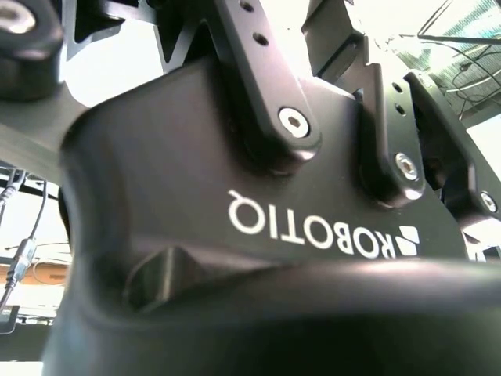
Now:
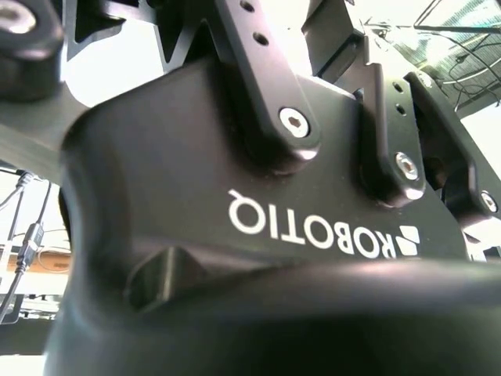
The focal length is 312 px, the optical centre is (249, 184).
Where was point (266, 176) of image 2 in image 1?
moved
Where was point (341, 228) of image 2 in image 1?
moved
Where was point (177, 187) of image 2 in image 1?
moved
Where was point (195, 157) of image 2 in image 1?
moved
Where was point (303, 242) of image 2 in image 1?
moved
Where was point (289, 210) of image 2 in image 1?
moved
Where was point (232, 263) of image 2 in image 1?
moved
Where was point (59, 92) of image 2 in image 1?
on the gripper
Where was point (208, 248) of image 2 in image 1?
moved
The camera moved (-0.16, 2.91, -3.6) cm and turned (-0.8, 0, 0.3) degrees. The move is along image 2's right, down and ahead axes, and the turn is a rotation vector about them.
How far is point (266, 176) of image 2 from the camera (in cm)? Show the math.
In image 1: it moved, so can't triangulate
Depth by eye: about 8.0 cm
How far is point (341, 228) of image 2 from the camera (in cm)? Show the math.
In image 1: it moved, so can't triangulate
Depth by eye: about 8.3 cm
